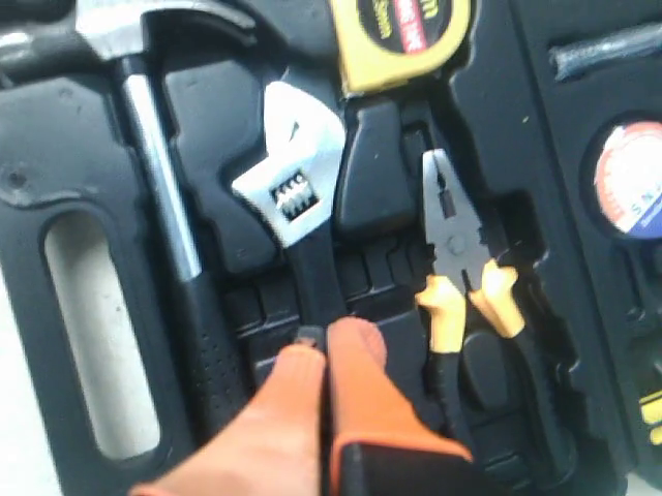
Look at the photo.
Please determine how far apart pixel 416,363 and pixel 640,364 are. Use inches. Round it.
4 inches
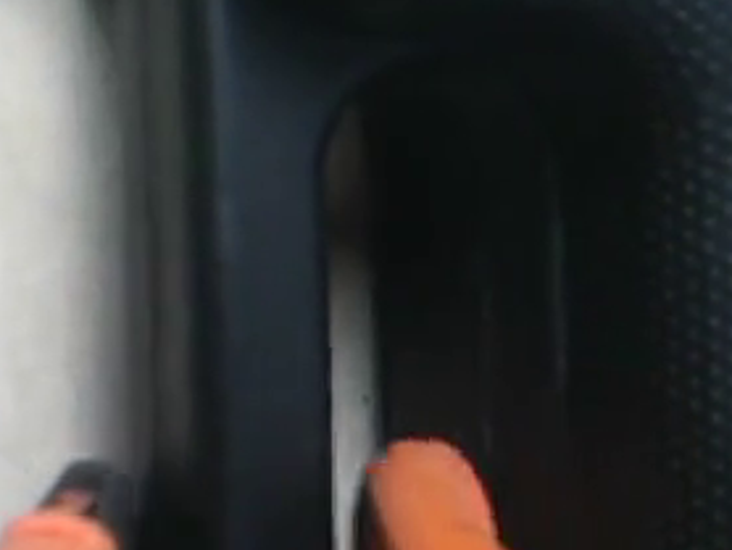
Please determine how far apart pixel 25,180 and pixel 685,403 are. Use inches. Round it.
3 inches
